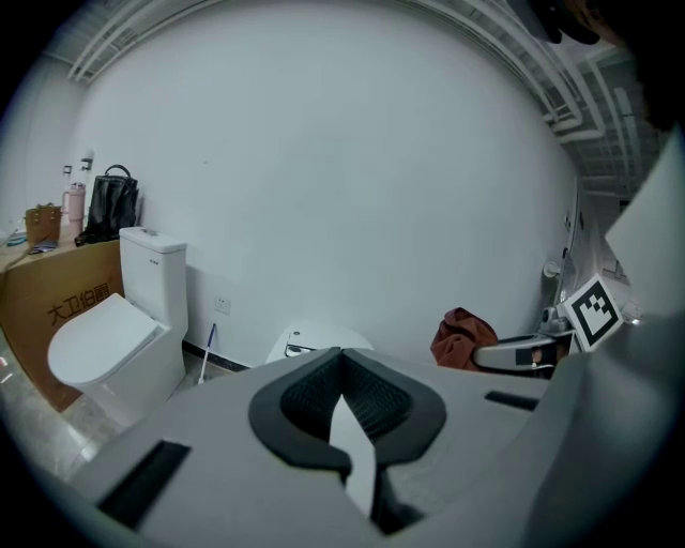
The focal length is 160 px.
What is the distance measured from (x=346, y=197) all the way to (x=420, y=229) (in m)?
0.328

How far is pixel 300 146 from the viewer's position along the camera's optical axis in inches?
20.13

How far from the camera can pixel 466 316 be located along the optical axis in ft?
0.633

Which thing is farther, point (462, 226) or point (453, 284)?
point (453, 284)

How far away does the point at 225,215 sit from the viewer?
551mm

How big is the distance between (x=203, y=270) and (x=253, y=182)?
0.443m

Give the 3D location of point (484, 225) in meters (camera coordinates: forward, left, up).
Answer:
(0.633, -0.701, 0.238)

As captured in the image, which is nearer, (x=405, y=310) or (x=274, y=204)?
(x=274, y=204)

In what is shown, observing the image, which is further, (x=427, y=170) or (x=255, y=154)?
(x=427, y=170)

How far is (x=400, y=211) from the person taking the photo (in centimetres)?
59.9

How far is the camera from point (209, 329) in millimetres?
670

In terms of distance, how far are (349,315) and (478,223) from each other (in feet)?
2.509

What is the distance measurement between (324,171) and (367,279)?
45.6cm

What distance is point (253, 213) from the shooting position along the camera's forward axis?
0.561 metres

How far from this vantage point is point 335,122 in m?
0.495

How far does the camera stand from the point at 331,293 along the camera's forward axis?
663 millimetres

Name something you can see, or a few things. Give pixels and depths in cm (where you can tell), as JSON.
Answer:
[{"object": "cloth", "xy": [462, 335], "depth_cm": 17.4}, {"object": "black bag", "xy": [111, 203]}]

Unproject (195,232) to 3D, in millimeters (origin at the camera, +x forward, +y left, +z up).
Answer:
(552, 647, 178)
